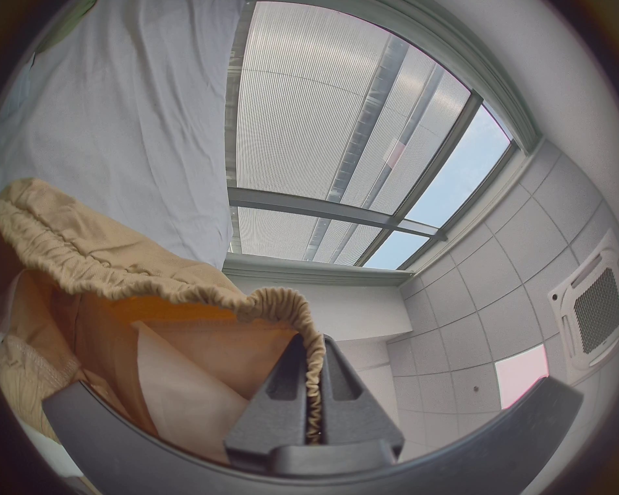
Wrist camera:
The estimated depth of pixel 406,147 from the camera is 43.8 in.
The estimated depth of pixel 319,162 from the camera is 47.9 in.
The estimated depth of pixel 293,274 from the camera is 79.5 in.
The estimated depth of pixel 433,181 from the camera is 54.1 in.
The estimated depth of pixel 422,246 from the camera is 85.5 in.
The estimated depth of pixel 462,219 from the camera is 66.1 in.
